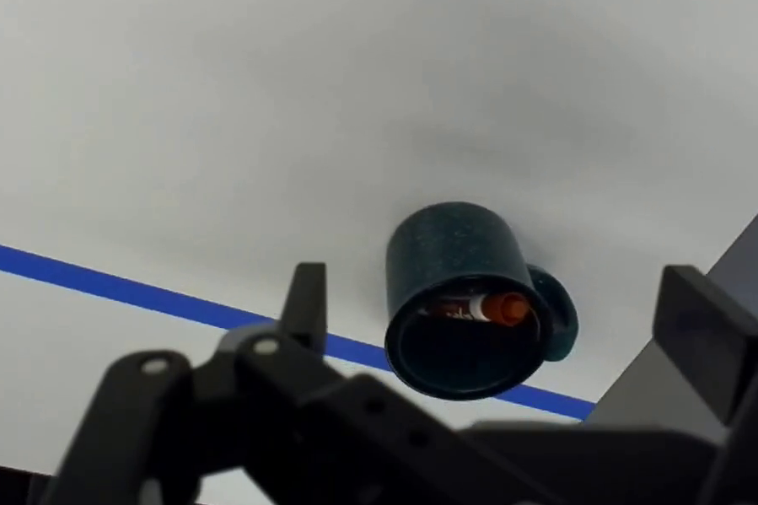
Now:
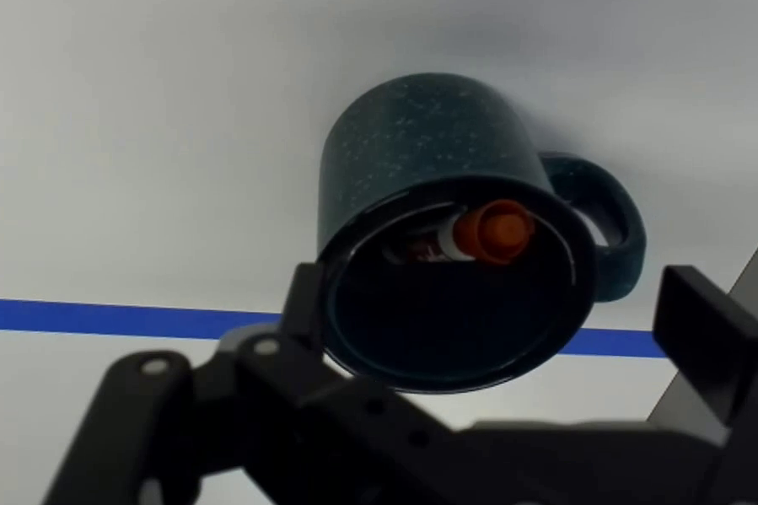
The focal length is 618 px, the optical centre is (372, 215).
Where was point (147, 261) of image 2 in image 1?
[251, 278]
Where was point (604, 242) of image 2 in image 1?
[555, 326]
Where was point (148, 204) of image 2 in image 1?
[270, 242]
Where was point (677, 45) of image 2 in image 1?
[614, 219]
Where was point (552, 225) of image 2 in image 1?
[533, 310]
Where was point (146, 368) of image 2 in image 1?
on the gripper
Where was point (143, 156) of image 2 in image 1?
[280, 212]
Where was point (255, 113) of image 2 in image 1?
[359, 202]
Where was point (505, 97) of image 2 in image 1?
[510, 226]
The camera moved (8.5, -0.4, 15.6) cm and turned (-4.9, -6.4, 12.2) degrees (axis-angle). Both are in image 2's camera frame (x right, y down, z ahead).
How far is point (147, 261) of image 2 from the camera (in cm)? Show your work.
In image 1: (251, 278)
Lens distortion: small
With the camera's turn undone = (251, 278) rotated by (4.9, 6.4, -12.2) degrees = (332, 241)
Shift in x = 332 - 147 = 185 px
Pixels from centre = 332 - 372 = -40 px
Depth = (focal length * move right - pixels from centre * move ahead) / shift = (618 * 8.5 - (-40) * 15.6) / 185 = (5253 - (-624)) / 185 = 5877 / 185 = 31.8 cm
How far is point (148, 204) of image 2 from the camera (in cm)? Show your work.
In image 1: (270, 242)
Lens distortion: small
With the camera's turn undone = (270, 242) rotated by (4.9, 6.4, -12.2) degrees = (342, 203)
Shift in x = 342 - 148 = 194 px
Pixels from centre = 342 - 372 = -30 px
Depth = (focal length * move right - pixels from centre * move ahead) / shift = (618 * 8.5 - (-30) * 15.6) / 194 = (5253 - (-468)) / 194 = 5721 / 194 = 29.5 cm
